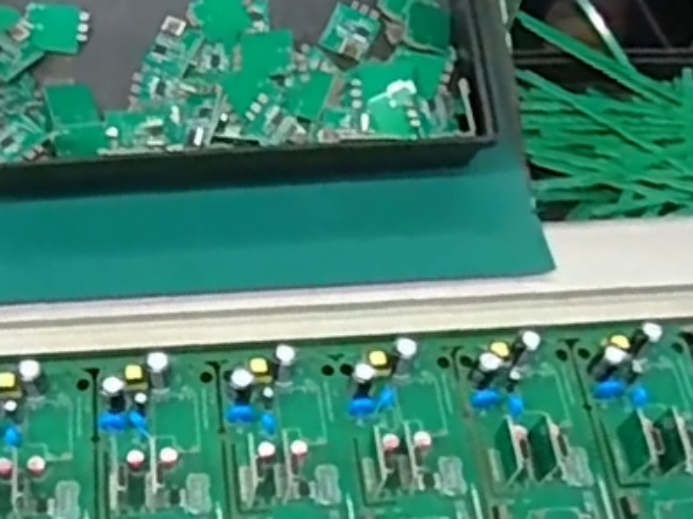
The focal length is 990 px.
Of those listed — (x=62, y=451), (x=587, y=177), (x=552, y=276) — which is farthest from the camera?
(x=587, y=177)

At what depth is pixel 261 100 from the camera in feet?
1.38

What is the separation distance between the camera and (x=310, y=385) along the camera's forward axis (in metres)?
0.39

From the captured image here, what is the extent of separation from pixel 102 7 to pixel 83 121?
2.29 inches

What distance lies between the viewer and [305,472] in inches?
14.61

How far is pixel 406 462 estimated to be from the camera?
37.8 cm

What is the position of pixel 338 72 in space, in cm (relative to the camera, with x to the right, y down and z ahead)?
(-0.5, -8.0, 43.5)

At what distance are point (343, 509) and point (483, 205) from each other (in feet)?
0.48

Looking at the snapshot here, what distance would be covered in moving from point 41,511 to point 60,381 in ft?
0.17

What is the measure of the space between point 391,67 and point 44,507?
0.768 feet

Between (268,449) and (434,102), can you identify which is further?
(434,102)

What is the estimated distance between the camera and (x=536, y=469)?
38.3 centimetres

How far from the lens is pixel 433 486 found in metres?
0.38

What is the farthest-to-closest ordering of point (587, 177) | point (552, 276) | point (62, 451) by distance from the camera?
point (587, 177) → point (552, 276) → point (62, 451)

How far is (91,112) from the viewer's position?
0.41m

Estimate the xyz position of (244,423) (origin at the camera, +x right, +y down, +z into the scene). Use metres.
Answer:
(-0.039, 0.063, 0.375)

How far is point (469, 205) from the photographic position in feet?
1.42

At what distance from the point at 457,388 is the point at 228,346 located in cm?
9.3

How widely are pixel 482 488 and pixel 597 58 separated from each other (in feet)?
1.08

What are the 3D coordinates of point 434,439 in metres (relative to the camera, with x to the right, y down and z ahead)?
(0.033, 0.070, 0.386)

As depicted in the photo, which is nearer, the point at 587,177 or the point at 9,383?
the point at 9,383

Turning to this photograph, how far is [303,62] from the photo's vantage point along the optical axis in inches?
17.08
